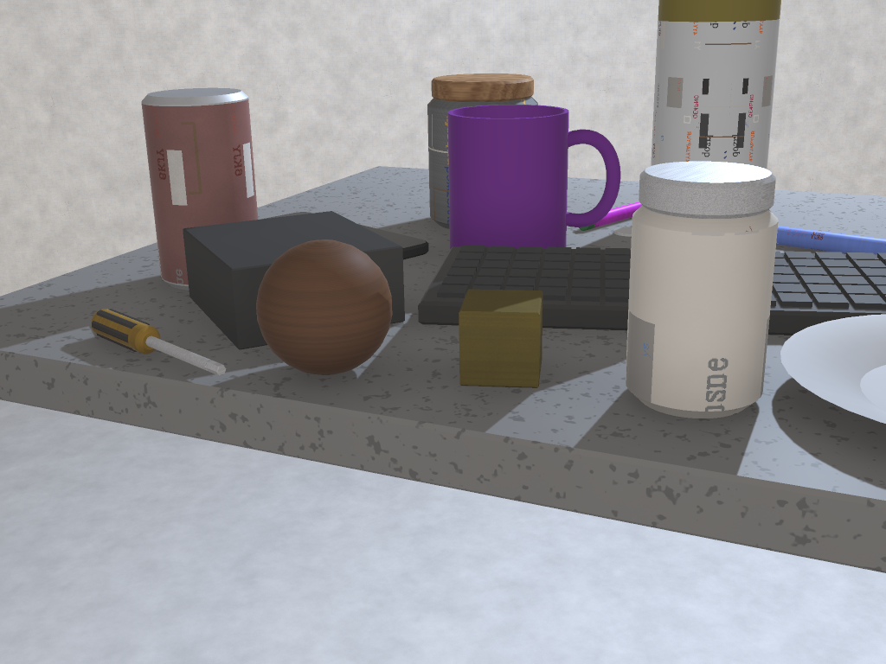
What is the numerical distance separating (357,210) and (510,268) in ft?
0.903

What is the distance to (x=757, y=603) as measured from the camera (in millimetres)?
1601

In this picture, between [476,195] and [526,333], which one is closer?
[526,333]

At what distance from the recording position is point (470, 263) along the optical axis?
63.9 cm

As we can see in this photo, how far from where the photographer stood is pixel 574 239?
0.762 metres

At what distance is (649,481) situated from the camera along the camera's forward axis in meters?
0.410

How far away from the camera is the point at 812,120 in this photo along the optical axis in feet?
10.526

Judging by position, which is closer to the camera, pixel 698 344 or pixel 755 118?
pixel 698 344

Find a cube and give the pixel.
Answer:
(501, 338)

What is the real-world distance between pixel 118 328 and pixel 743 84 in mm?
468

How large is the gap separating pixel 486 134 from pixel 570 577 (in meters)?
1.161

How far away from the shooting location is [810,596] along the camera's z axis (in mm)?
1619

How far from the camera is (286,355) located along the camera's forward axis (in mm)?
484

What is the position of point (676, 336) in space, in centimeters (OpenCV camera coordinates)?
(10.0, 0.2, 43.3)

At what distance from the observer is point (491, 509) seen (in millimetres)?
1904

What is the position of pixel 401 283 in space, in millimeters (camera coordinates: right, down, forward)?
(-23, -28, 575)

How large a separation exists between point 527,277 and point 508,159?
105mm

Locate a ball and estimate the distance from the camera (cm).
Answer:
[324,307], 46.8 cm

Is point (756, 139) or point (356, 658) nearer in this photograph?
point (756, 139)
